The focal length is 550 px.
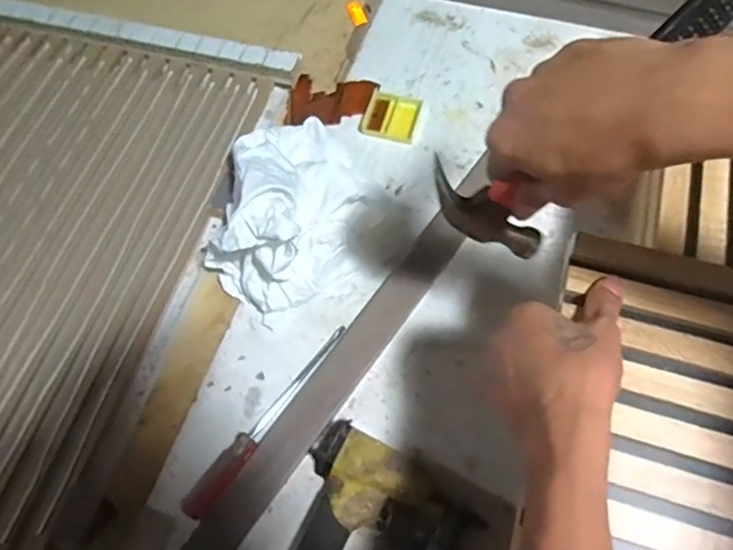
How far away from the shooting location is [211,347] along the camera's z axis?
1.894 ft

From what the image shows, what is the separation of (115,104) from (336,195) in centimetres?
32.8

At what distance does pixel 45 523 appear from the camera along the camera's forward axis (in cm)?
48.4

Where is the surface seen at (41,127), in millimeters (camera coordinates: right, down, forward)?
(-394, -179, 666)

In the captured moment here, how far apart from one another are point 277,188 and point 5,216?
13.40 inches

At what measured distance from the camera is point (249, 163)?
54.9cm

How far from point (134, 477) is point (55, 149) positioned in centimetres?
39.7

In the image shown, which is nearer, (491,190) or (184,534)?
(491,190)

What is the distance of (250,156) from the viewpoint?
0.561 meters

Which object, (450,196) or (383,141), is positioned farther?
(383,141)

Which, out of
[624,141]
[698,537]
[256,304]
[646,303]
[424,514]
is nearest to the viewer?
[624,141]

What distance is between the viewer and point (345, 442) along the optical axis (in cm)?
48.8

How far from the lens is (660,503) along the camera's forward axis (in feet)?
1.107

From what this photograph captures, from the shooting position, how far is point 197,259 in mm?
602

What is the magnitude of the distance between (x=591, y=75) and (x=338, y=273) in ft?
1.162

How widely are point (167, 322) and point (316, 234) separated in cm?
18.5

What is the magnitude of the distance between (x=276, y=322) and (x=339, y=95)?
317 mm

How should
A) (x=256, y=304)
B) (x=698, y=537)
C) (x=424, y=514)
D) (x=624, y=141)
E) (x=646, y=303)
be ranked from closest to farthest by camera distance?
(x=624, y=141), (x=698, y=537), (x=646, y=303), (x=424, y=514), (x=256, y=304)

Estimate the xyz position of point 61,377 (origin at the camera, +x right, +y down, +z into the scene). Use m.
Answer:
(-0.302, 0.101, 0.544)

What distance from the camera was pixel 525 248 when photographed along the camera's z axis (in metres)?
0.396

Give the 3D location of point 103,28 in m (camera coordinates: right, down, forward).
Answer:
(-0.342, -0.321, 0.716)

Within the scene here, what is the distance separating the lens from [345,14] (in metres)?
0.771
